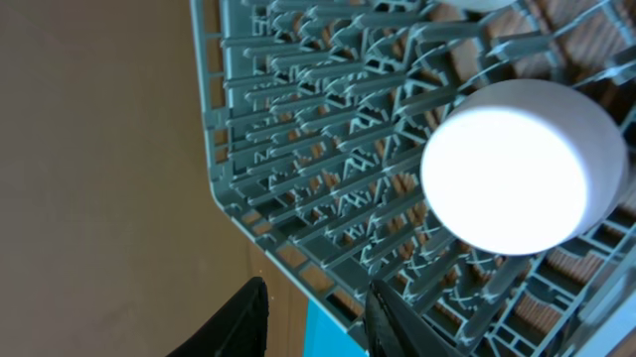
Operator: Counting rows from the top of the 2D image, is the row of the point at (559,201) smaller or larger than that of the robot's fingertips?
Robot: smaller
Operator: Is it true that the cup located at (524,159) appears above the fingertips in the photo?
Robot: yes
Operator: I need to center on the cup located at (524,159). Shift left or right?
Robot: right
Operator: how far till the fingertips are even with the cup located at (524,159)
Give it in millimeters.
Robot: 99
